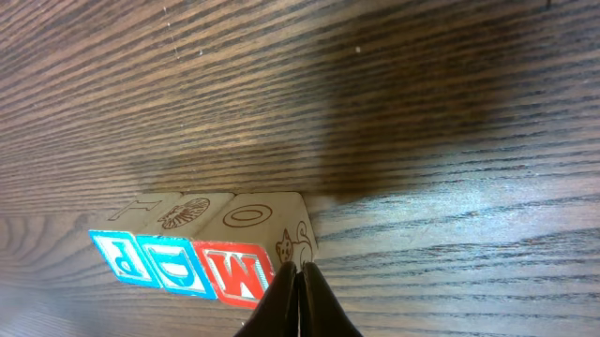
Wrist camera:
Q: From the camera's view, is the blue-sided lion block at pixel (170, 252) positioned to the right of the gripper? (Y/N)
A: N
Q: Is the Euclidean distance from the gripper fingertips to the red-lettered block at pixel (236, 262) at most 0.047m? (Y/N)
A: Y
Q: Would the fingertips overshoot the level of the blue-sided lion block at pixel (170, 252) were the gripper moved 0.03m forward along its axis? (Y/N)
A: Y
